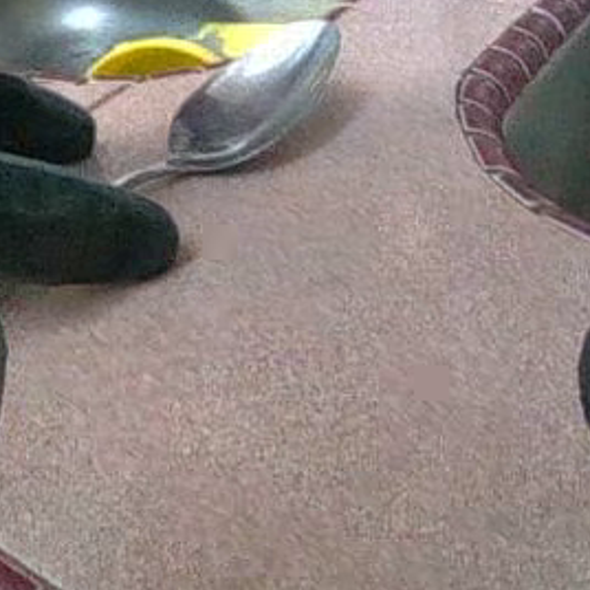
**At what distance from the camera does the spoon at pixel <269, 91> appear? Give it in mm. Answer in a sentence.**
Along the camera's viewing axis, the spoon at pixel <269, 91> is 260 millimeters out.

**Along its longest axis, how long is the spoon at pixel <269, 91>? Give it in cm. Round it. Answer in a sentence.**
Physically, the spoon at pixel <269, 91> is about 7 centimeters in length.

